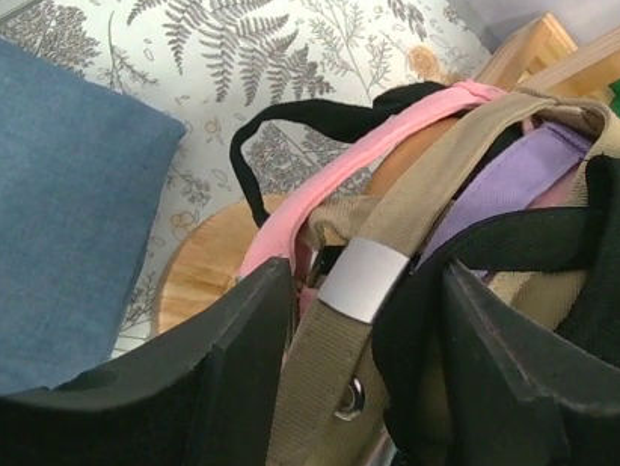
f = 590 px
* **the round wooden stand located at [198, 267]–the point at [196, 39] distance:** 15.3 cm
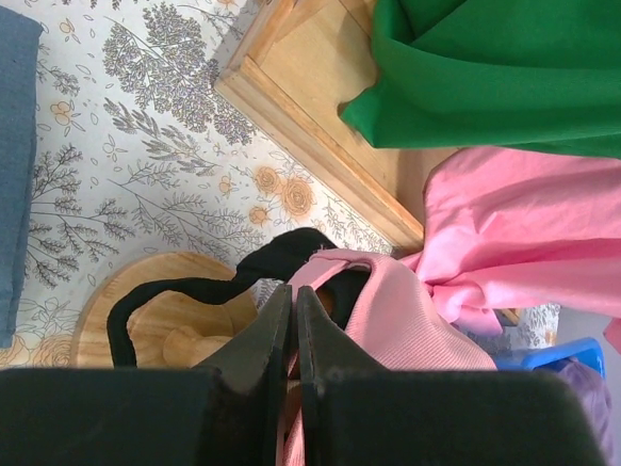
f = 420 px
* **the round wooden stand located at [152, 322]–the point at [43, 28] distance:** 21.9 cm
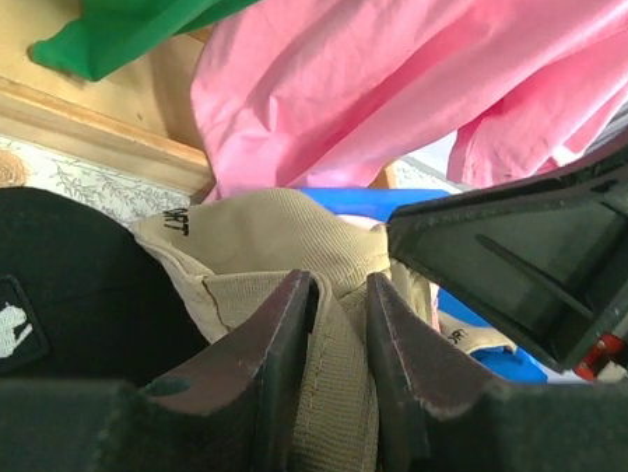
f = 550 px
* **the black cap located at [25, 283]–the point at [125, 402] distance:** 16.7 cm
